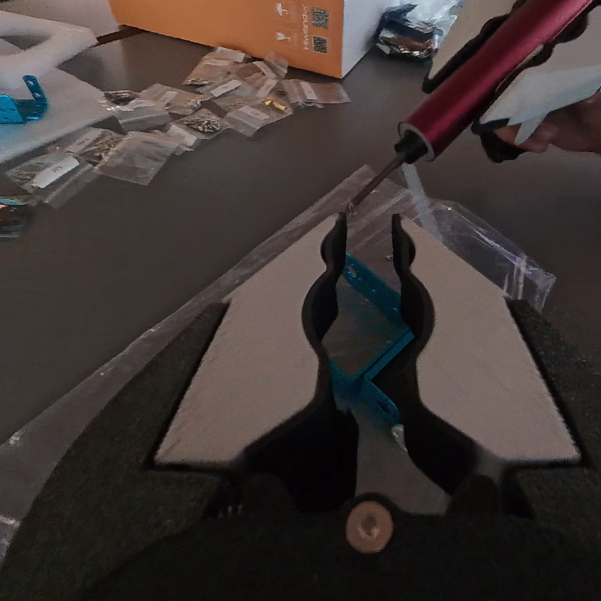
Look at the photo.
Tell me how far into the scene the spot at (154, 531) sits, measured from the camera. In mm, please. approximately 62 millimeters
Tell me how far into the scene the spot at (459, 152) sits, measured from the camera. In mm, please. approximately 344 millimeters
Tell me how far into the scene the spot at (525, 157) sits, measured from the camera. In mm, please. approximately 337 millimeters
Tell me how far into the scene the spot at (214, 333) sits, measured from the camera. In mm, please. approximately 91 millimeters
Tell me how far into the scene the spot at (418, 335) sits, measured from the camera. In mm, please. approximately 98 millimeters
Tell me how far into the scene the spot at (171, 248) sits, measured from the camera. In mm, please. approximately 287 millimeters
